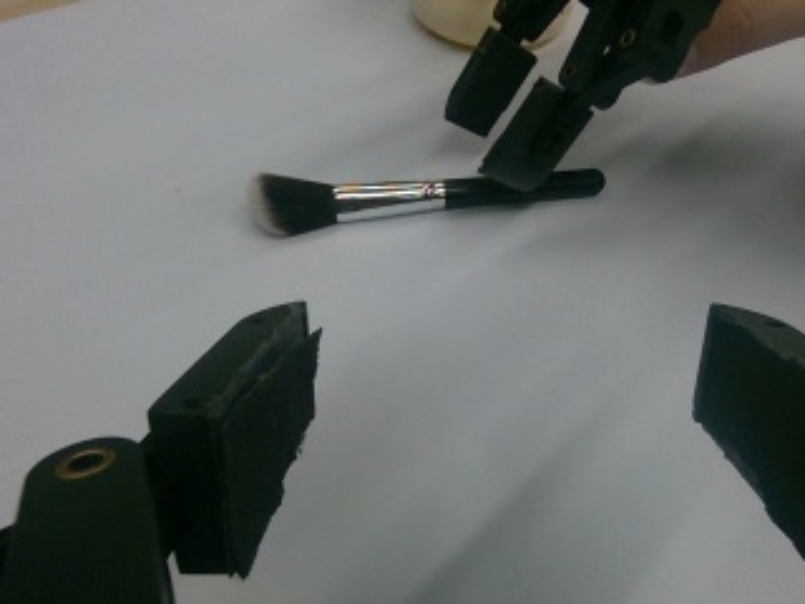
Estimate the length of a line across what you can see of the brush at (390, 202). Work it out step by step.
True size ≈ 12.7 cm
Edges: (252, 205), (552, 200)
Size in pixels = √((552 − 252)² + (205 − 200)²) = 300 px
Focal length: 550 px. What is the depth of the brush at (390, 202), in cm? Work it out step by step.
Depth = focal length × true size / size in pixels = 550 × 12.7 / 300 = 23.3 cm
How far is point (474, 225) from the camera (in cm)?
23.5
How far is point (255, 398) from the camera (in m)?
0.074
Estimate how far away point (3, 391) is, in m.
0.174
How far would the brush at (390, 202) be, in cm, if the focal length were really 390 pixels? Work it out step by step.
Depth = focal length × true size / size in pixels = 390 × 12.7 / 300 = 16.5 cm
